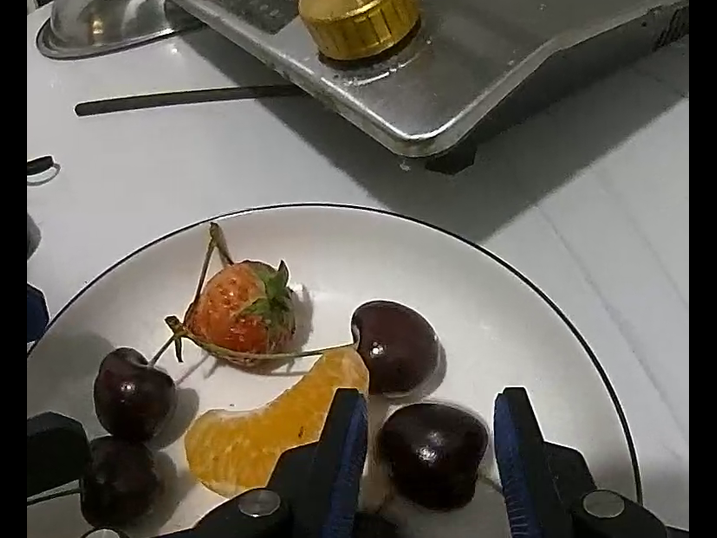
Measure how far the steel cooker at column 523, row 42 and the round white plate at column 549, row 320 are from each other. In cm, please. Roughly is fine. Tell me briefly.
Best guess: 9 centimeters.
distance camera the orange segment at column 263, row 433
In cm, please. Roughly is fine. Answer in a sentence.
The camera is 13 centimeters from the orange segment at column 263, row 433.
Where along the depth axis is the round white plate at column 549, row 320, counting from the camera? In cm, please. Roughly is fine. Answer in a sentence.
It's roughly 14 centimeters from the lens.
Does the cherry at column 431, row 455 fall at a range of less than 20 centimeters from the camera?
Yep.
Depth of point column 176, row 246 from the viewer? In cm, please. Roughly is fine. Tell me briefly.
Approximately 18 centimeters.
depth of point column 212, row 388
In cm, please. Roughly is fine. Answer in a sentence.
The camera is 17 centimeters from point column 212, row 388.
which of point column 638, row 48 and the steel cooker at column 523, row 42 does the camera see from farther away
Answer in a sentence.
Point column 638, row 48 is the more distant one.
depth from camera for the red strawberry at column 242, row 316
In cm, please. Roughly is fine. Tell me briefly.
Depth: 15 centimeters.
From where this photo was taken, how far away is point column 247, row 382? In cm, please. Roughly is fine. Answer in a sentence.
It's about 17 centimeters away.
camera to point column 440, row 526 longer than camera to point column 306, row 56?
Nope.
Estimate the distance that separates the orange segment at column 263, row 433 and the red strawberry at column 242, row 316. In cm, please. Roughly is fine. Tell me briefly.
Best guess: 4 centimeters.
